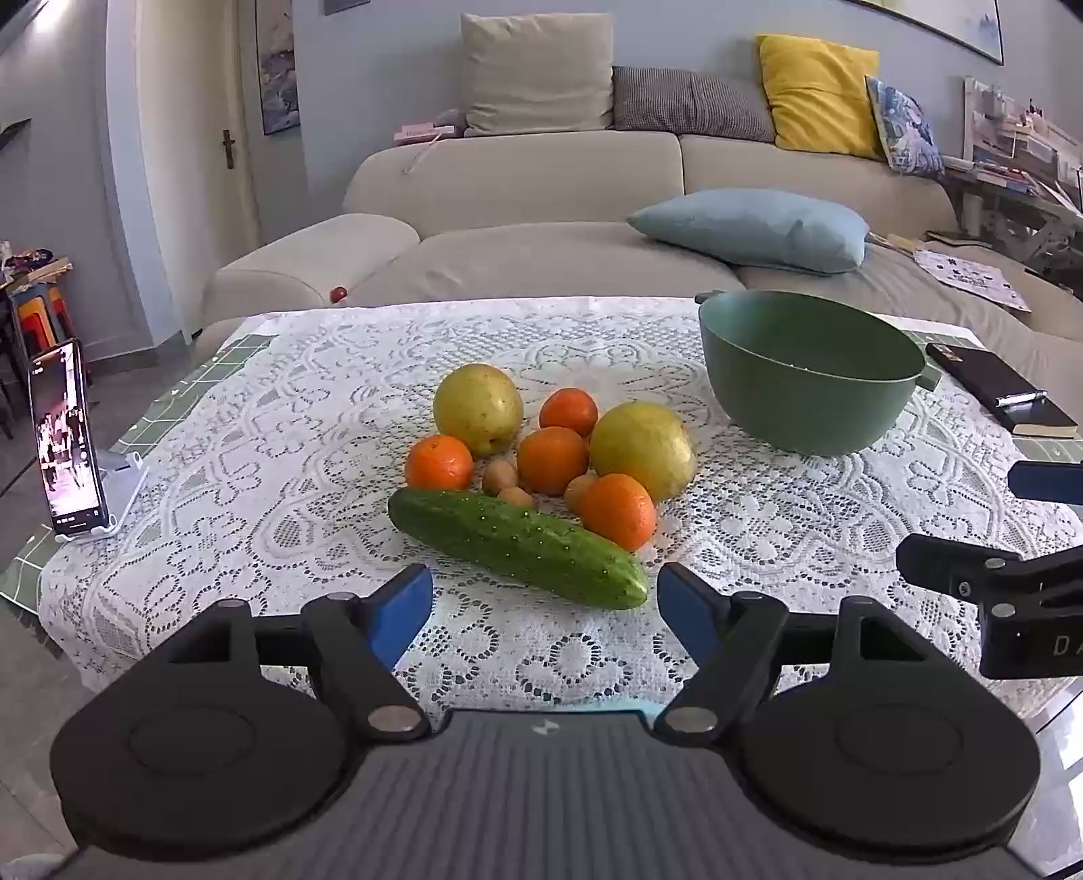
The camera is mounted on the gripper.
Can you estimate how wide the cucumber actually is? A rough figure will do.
The cucumber: about 4 cm.
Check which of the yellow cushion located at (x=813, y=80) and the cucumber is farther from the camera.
The yellow cushion is further.
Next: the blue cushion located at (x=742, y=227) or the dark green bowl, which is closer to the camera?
Closer: the dark green bowl
